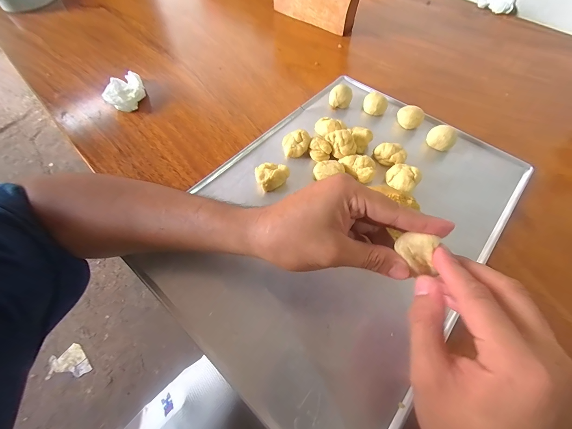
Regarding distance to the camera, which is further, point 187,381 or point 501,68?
point 501,68

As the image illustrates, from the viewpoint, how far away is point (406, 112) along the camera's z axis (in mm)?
394

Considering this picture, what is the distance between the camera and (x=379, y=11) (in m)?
0.630

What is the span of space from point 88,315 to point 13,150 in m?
1.339

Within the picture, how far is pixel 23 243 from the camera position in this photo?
21.7cm

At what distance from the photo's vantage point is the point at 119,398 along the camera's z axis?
84.5 centimetres

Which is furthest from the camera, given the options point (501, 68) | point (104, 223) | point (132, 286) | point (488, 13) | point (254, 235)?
point (132, 286)

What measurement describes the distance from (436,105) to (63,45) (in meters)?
0.696

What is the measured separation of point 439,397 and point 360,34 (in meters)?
0.660

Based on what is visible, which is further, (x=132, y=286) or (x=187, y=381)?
(x=132, y=286)

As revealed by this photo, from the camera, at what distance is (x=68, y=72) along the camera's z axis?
0.490 metres

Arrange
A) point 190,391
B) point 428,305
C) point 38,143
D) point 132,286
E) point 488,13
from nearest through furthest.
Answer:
point 428,305 < point 190,391 < point 488,13 < point 132,286 < point 38,143

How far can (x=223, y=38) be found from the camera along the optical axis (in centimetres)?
55.0

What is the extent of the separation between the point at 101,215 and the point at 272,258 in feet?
0.556

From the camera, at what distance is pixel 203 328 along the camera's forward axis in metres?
0.256

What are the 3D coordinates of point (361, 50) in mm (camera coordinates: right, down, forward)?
(156, -339, 538)

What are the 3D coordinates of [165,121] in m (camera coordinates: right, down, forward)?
(-0.192, -0.148, 0.412)

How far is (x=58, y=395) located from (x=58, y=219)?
1050mm

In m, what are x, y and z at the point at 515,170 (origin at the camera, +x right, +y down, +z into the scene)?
(0.321, -0.061, 0.363)

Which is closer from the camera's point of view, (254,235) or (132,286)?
(254,235)

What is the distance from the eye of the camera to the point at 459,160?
0.376 m

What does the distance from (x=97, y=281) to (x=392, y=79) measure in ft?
4.114

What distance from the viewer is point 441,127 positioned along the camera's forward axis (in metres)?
0.370
